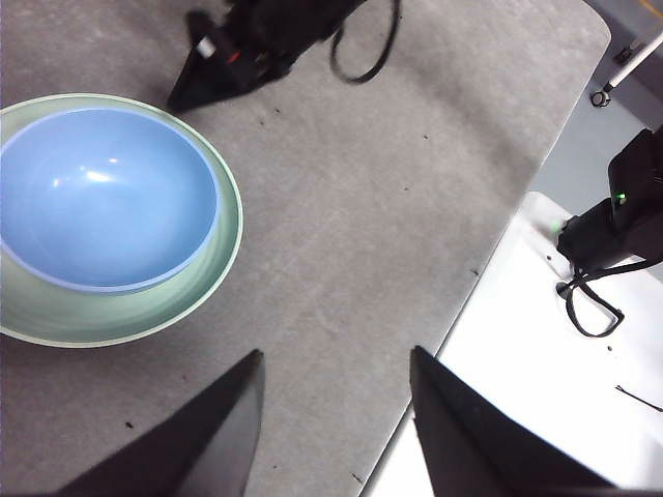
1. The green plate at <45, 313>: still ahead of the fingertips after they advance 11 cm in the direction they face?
Yes.
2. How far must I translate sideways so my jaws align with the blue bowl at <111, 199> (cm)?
Seen from the wrist camera, the blue bowl at <111, 199> is offset from the fingertips by 16.3 cm to the left.
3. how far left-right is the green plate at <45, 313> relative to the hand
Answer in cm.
The left/right gap between the gripper fingers and the green plate at <45, 313> measures 17.3 cm to the left.
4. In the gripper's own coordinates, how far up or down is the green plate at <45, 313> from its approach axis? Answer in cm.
The gripper's vertical error to the green plate at <45, 313>, expressed in its own frame, is 6.1 cm down.
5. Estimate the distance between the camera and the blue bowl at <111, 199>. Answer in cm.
Looking through the camera, the blue bowl at <111, 199> is about 33.5 cm away.
